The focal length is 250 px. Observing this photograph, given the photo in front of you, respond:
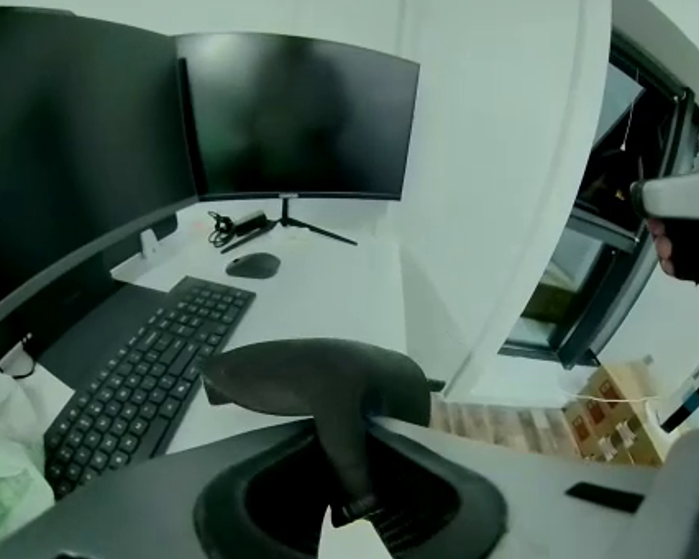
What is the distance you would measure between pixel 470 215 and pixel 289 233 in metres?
0.527

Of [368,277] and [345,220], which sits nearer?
[368,277]

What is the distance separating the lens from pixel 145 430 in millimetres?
169

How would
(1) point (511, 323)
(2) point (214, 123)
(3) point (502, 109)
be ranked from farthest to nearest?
(1) point (511, 323), (3) point (502, 109), (2) point (214, 123)

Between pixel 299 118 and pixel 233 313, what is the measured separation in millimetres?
435

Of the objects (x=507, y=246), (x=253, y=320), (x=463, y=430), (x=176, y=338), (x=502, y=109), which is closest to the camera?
(x=176, y=338)

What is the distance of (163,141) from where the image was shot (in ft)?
1.065

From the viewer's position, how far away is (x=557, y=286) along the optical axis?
5.000 ft

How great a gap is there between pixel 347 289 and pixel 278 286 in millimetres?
125

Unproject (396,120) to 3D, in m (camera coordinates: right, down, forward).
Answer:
(0.116, -0.392, 0.553)

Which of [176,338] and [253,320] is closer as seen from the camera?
[176,338]

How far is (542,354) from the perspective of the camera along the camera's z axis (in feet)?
4.267

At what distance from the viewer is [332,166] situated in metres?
0.564

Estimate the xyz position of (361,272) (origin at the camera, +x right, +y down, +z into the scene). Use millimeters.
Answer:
(25, -14, 509)

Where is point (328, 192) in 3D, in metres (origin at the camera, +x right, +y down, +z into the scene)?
(-0.049, -0.215, 0.593)

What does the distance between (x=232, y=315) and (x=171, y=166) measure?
29.1 centimetres

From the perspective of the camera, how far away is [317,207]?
29.65 inches

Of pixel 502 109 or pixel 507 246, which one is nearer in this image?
pixel 502 109

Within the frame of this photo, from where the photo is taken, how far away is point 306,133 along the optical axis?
0.507 meters

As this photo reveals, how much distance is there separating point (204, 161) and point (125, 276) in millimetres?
287

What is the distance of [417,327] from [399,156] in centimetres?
61.3

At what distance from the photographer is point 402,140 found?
58.3 centimetres

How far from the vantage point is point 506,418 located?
0.993 m
